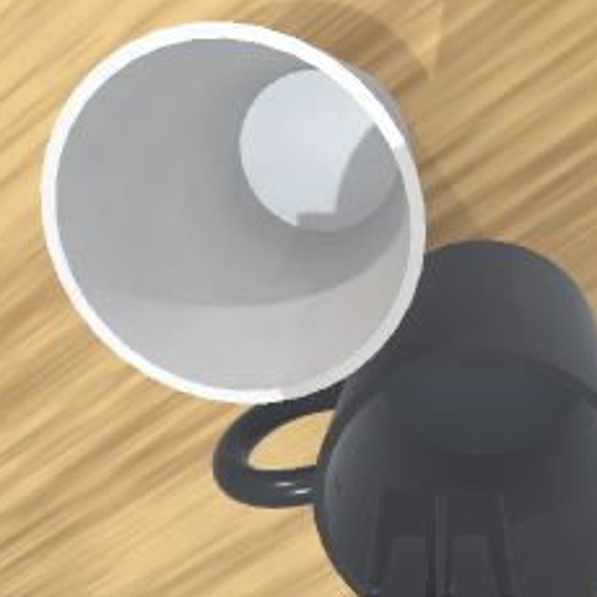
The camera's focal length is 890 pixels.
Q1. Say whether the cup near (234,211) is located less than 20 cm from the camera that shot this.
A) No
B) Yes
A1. A

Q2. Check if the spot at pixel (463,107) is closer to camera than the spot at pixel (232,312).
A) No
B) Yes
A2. A

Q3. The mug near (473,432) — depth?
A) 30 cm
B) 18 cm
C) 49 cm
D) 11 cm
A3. A

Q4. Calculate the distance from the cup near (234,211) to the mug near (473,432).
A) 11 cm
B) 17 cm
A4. A

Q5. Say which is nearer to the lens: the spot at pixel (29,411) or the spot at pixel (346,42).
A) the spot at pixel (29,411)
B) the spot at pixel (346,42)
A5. B

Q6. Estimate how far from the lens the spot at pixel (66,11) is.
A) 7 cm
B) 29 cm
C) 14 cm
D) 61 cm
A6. B

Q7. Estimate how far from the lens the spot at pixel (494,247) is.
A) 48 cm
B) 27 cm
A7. B

